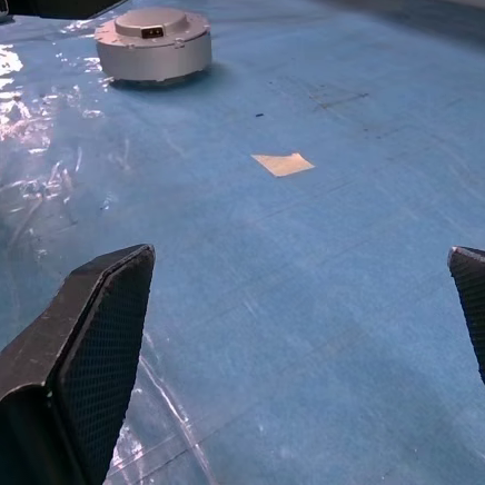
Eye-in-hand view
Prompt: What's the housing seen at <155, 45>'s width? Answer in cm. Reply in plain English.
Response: The housing seen at <155, 45> has a width of 8.6 centimeters.

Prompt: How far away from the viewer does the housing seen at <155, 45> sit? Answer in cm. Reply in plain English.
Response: The camera is separated from the housing seen at <155, 45> by 31.7 centimeters.

